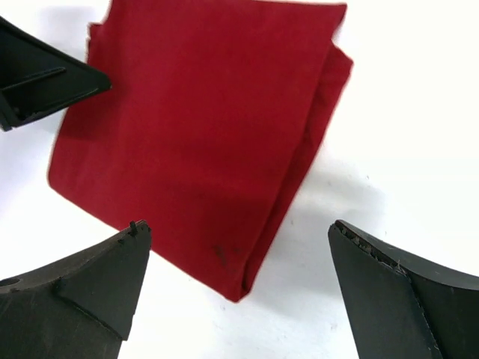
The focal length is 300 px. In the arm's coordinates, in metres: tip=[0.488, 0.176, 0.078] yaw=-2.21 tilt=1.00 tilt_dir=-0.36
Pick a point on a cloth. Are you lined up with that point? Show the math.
Cloth: pixel (200, 143)
Spot straight below the gripper: (281, 224)
Error right in the picture ≈ -0.066 m
Error up in the picture ≈ 0.067 m
Picture right, in the arm's axes = (cos(yaw), sin(yaw)) = (cos(-2.21), sin(-2.21)) = (-0.597, -0.803)
Picture up, in the arm's axes = (-sin(yaw), cos(yaw)) = (0.803, -0.597)
Move = error right × picture right + error up × picture up = -0.066 × (-0.597, -0.803) + 0.067 × (0.803, -0.597) = (0.093, 0.013) m
Goal = tip + move = (0.488, 0.176) + (0.093, 0.013) = (0.581, 0.189) m
Length of the move = √(0.093² + 0.013²) = 0.094 m
Lined up (within 0.02 m)? 0.094 ≥ 0.02, so no
